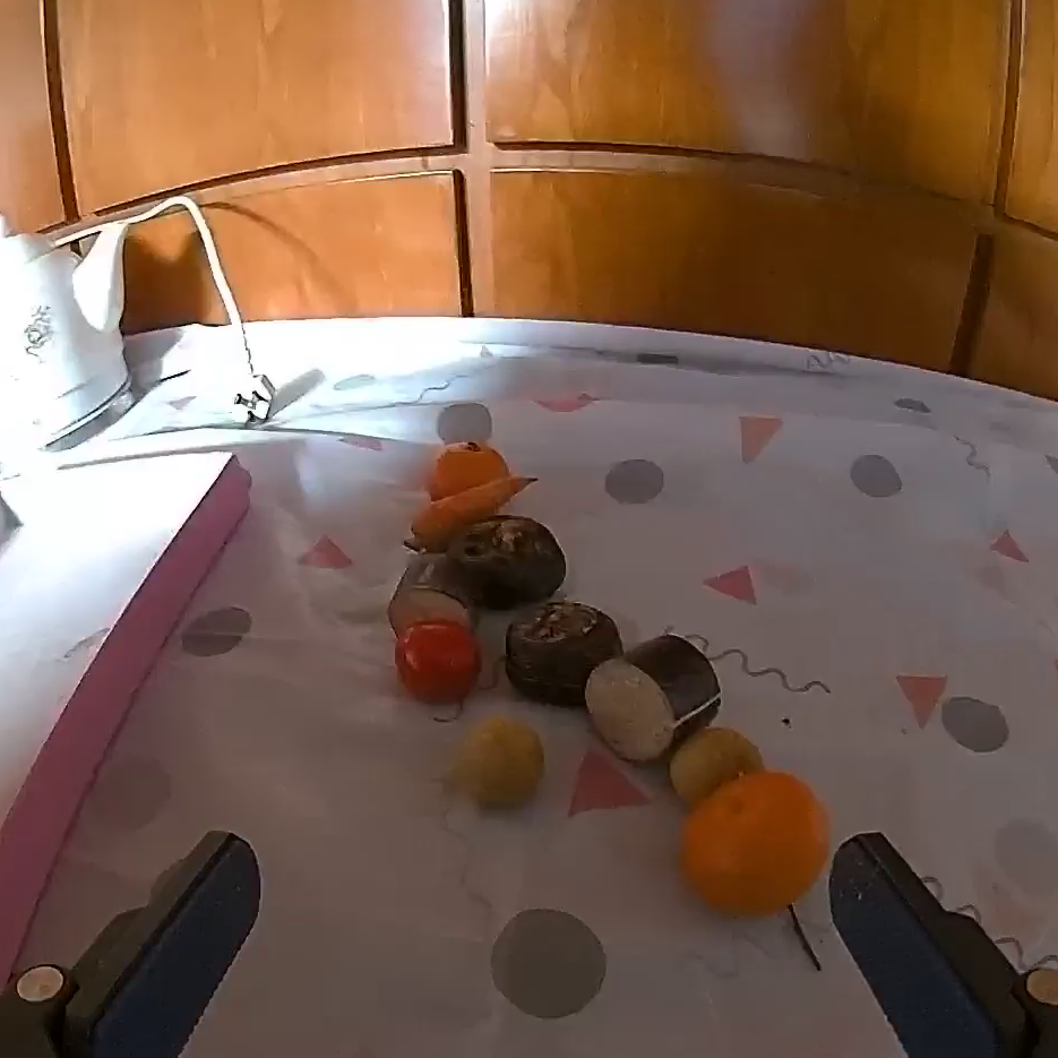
Moving a pointer rightward across the image, is the white electric kettle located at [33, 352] reached after the red tomato located at [435, 653]?
no
Tapping the white electric kettle on its left edge sends it which way, away from the centre or toward the centre of the image?
toward the centre
If the red tomato located at [435, 653] were perfectly sharp in this shot, would any blur on the white electric kettle come from it being in front of the focus or behind the focus?
behind the focus
